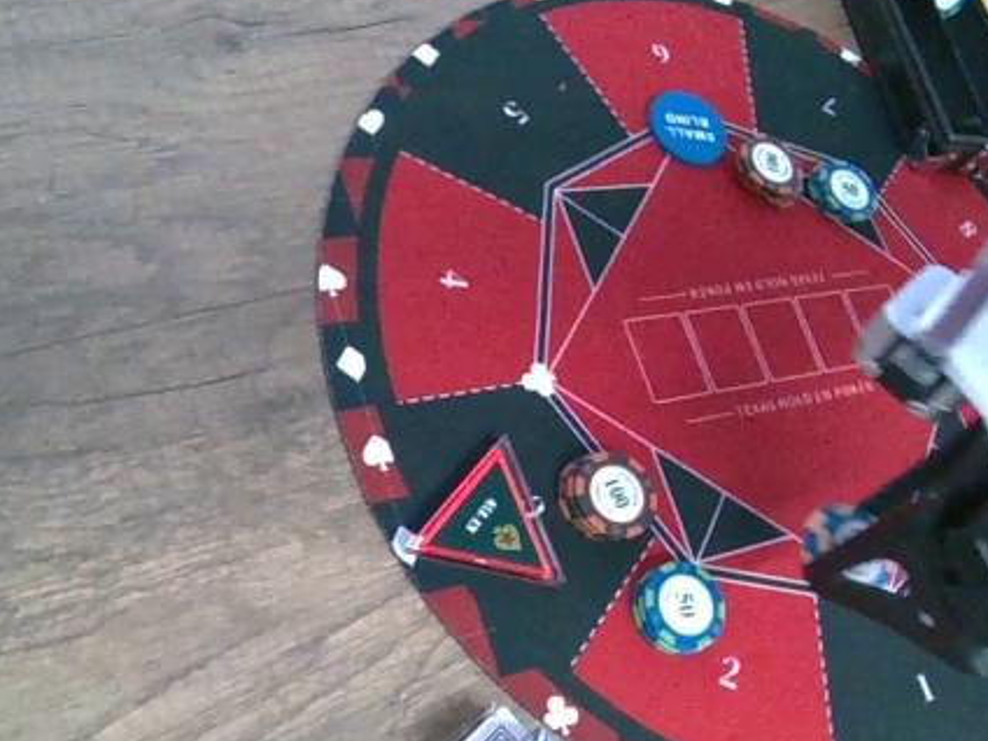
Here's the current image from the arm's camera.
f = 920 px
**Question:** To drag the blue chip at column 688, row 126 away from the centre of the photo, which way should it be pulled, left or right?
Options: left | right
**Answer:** right

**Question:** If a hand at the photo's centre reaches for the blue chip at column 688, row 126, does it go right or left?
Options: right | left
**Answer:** right

